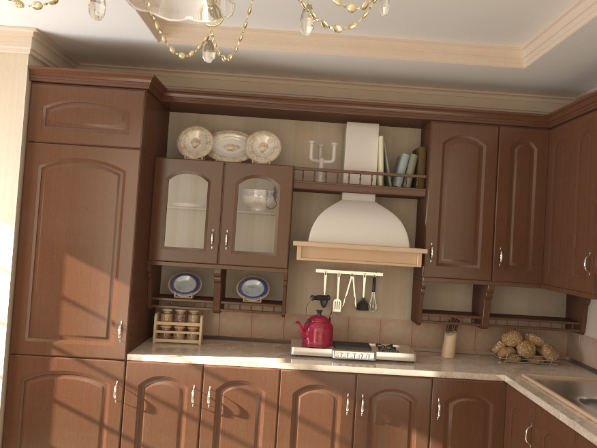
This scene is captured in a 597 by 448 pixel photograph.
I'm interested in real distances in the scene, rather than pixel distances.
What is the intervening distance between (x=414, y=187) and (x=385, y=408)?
1.31m

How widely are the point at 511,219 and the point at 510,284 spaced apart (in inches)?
15.0

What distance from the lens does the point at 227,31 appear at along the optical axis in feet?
10.6

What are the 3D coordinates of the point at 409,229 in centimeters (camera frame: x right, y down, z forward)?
(71, 3, 382)

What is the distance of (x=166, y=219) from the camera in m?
3.53

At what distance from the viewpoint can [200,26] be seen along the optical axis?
3.23m

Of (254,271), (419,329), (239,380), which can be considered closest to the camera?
(239,380)

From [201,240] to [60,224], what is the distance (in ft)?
2.48

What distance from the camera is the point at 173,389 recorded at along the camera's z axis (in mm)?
3206

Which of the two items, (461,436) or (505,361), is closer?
(461,436)

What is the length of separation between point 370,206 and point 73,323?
1.76m

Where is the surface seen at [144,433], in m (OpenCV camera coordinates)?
(-0.80, 1.09, 3.20)

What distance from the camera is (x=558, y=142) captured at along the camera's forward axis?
342 cm

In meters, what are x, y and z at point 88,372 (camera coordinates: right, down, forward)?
(-1.10, 0.78, 3.20)

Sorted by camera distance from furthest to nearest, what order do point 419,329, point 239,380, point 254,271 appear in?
point 419,329
point 254,271
point 239,380

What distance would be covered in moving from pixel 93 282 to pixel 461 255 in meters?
2.06

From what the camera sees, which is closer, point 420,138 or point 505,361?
point 505,361

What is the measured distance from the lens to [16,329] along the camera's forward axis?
10.5ft

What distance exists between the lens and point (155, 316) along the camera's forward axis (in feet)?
11.7

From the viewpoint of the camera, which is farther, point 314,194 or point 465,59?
point 314,194

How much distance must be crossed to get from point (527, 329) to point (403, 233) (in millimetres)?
971

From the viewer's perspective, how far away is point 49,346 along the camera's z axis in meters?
3.20

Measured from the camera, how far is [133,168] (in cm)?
322
